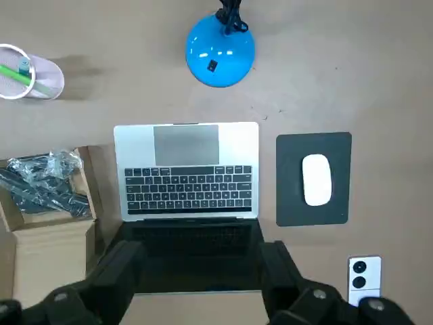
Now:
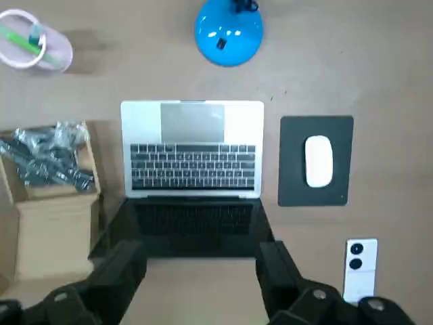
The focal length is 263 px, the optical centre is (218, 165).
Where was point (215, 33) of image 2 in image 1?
[206, 54]
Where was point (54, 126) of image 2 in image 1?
[47, 154]
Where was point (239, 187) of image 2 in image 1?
[236, 208]
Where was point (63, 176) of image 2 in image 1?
[58, 202]
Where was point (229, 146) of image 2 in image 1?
[225, 167]
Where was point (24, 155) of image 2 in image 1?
[18, 184]
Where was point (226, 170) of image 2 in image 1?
[222, 192]
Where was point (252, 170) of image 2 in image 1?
[249, 190]
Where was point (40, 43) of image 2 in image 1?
[29, 74]
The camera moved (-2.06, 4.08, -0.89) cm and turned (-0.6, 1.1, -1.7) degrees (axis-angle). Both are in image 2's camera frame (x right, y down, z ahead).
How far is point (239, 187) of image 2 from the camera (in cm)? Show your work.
Same point in image 1: (236, 208)
Lens distortion: small
Corrected for the turn = (236, 208) rotated by (0.6, -1.1, 1.7) degrees = (230, 206)
Parallax in y = 206 - 187 = 19 px
Pixels from centre = 206 - 165 = 41 px
Depth = (focal length × move down - pixels from centre × move ahead) / parallax = (263 × 4.08 - 41 × (-0.89)) / 19 = (1073.04 - (-36.49)) / 19 = 1109.53 / 19 = 58.4 cm
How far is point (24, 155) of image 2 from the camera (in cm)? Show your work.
Same point in image 1: (18, 184)
Lens distortion: small
Corrected for the turn = (18, 184) rotated by (0.6, -1.1, 1.7) degrees = (10, 175)
Parallax in y = 175 - 155 = 20 px
Pixels from centre = 175 - 165 = 10 px
Depth = (focal length × move down - pixels from centre × move ahead) / parallax = (263 × 4.08 - 10 × (-0.89)) / 20 = (1073.04 - (-8.9)) / 20 = 1081.94 / 20 = 54.1 cm
